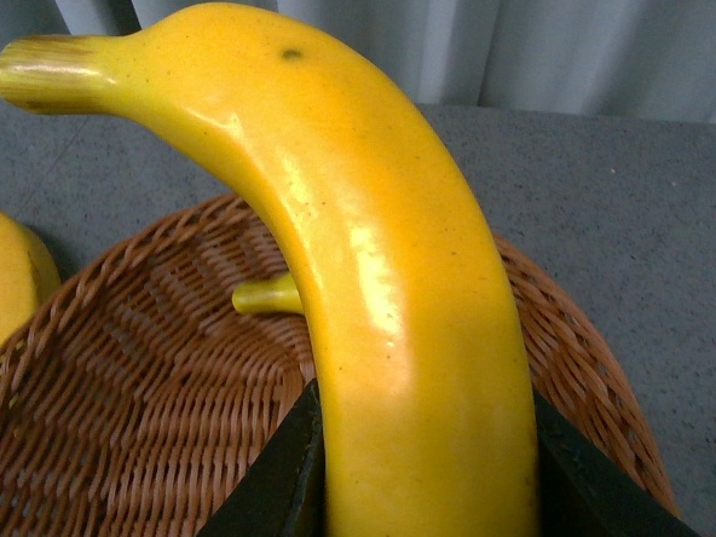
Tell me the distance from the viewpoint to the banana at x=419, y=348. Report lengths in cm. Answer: 6.8 centimetres
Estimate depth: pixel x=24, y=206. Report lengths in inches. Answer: 13.0 inches
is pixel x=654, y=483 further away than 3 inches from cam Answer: yep
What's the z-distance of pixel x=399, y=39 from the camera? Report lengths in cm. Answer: 40.7 centimetres
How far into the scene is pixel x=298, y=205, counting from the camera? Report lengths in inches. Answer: 3.0 inches
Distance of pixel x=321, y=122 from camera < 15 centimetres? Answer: yep
